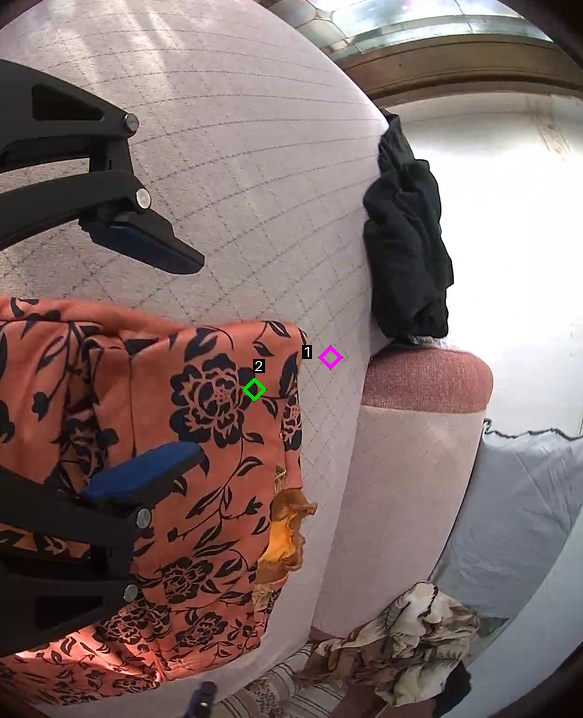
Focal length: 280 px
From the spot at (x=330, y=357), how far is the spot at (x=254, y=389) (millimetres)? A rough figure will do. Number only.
139

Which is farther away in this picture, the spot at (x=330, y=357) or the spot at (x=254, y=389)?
spot at (x=330, y=357)

